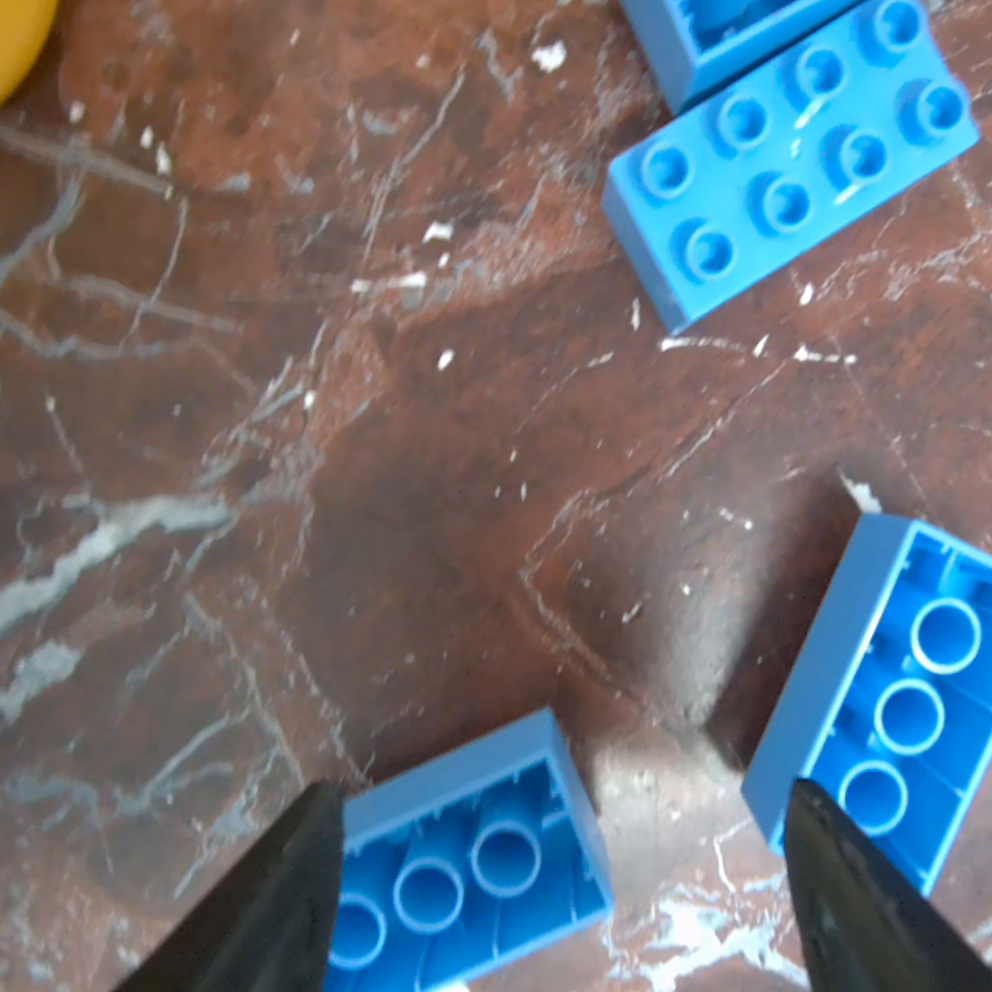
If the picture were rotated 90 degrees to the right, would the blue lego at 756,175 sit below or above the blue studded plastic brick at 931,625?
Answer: Above.
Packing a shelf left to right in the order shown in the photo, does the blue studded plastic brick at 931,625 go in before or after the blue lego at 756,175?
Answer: After.
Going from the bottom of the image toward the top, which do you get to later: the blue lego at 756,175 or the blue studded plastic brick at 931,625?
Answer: The blue lego.
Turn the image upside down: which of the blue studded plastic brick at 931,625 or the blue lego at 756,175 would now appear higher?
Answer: The blue studded plastic brick.
